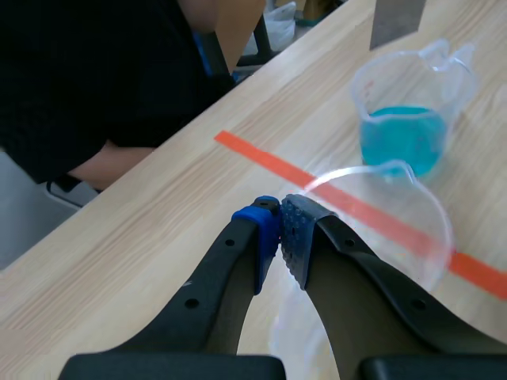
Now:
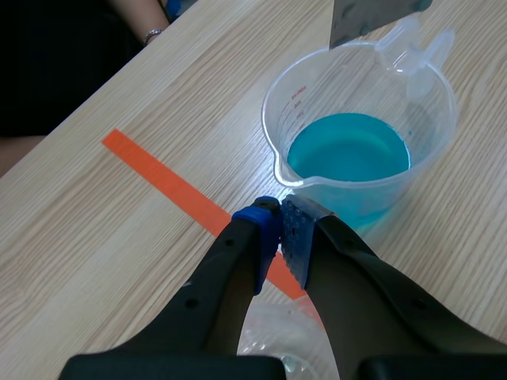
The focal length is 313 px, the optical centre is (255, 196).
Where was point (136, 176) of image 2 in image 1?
[242, 157]
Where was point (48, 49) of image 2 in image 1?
[167, 87]
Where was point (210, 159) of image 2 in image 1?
[297, 145]
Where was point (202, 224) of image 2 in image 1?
[294, 183]
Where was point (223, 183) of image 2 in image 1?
[308, 158]
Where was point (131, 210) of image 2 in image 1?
[240, 177]
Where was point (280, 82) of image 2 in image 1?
[359, 76]
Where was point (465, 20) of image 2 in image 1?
[485, 55]
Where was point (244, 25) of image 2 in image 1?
[316, 66]
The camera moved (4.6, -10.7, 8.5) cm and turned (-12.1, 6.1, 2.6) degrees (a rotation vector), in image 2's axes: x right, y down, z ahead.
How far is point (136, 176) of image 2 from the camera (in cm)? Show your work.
Same point in image 1: (242, 157)
Lens distortion: small
Without the rotation = (242, 157) rotated by (12.1, -6.1, -2.6) degrees = (203, 88)
Shift in y = 88 - 176 = -88 px
Pixels from centre = 88 - 196 = -108 px
Depth = (focal length * move down - pixels from centre * move ahead) / shift = (313 * (-10.7) - (-108) * 8.5) / (-88) = (-3349.1 - (-918)) / (-88) = -2431.1 / (-88) = 27.6 cm
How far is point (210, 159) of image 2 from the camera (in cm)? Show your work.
Same point in image 1: (297, 145)
Lens distortion: small
Without the rotation = (297, 145) rotated by (12.1, -6.1, -2.6) degrees = (261, 73)
Shift in y = 73 - 159 = -86 px
Pixels from centre = 73 - 196 = -123 px
Depth = (focal length * move down - pixels from centre * move ahead) / shift = (313 * (-10.7) - (-123) * 8.5) / (-86) = (-3349.1 - (-1045.5)) / (-86) = -2303.6 / (-86) = 26.8 cm
